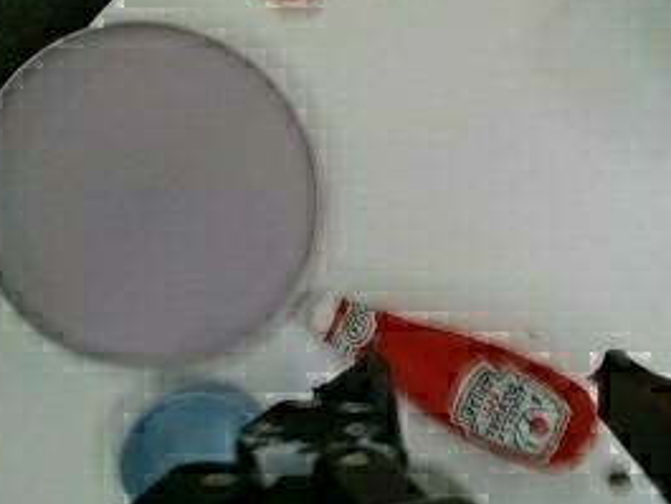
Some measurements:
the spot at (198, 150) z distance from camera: 23.1in
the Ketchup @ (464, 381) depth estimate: 21.2in
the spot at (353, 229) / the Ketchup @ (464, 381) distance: 5.5in
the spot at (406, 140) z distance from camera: 23.1in
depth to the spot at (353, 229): 23.1in
